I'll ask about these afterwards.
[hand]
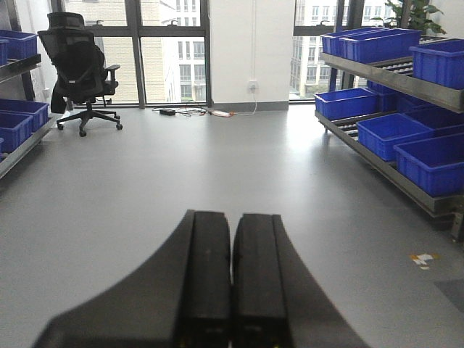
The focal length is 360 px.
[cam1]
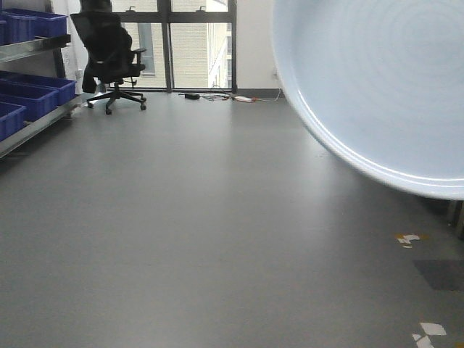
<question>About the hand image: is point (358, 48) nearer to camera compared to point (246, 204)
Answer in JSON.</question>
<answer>{"value": false}</answer>
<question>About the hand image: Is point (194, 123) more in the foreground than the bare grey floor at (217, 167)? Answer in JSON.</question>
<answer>{"value": false}</answer>
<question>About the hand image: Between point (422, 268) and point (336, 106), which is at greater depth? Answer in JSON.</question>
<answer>{"value": "point (336, 106)"}</answer>
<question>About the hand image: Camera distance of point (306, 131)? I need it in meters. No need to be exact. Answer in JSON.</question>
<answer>{"value_m": 3.4}</answer>
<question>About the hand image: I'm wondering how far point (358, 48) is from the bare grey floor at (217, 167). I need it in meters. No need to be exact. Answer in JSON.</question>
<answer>{"value_m": 1.3}</answer>
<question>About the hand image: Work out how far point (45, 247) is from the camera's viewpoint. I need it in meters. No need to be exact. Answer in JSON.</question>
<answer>{"value_m": 1.8}</answer>
